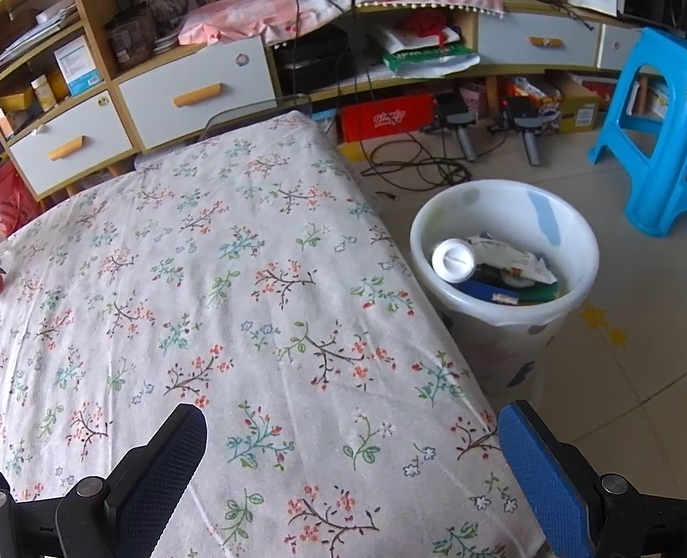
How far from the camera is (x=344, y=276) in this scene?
31.4 centimetres

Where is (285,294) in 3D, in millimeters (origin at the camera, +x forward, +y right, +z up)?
(307, -51, -14)

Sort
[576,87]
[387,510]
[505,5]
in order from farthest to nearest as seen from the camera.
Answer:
[576,87] > [505,5] > [387,510]

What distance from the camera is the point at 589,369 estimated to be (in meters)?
0.513

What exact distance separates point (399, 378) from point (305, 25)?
892mm

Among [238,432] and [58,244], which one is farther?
[58,244]

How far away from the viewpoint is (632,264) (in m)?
0.650

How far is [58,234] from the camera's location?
1.442 ft

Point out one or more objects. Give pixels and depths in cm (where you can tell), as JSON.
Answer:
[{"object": "white waste bin", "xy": [508, 318], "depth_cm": 27.8}, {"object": "round white bin", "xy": [550, 309], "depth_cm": 27.5}, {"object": "pink quilt", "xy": [332, 0], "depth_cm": 72.0}, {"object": "floral cloth", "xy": [261, 309], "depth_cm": 29.7}, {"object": "blue plastic stool", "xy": [684, 127]}]

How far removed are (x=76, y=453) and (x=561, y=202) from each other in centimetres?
55.4

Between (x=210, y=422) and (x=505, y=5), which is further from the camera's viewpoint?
(x=505, y=5)

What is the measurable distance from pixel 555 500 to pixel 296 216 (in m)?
0.347

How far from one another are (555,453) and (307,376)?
0.197 metres

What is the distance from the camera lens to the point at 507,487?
17.2cm

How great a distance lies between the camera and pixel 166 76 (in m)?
0.729

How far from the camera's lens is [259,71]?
0.790m

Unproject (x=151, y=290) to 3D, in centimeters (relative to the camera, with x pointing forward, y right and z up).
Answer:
(32.7, -19.7, -1.0)

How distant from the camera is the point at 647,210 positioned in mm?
671
